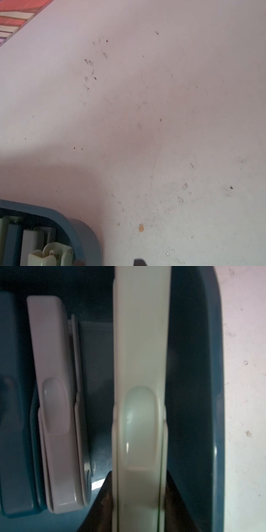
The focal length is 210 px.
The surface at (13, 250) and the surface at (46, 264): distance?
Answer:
~5.4cm
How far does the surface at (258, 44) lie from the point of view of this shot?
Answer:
~24.7cm
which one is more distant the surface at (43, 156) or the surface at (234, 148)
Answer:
The surface at (43, 156)
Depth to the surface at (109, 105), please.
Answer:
~28.0cm
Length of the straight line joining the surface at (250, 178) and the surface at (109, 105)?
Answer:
~17.7cm
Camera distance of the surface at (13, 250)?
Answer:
~22.2cm
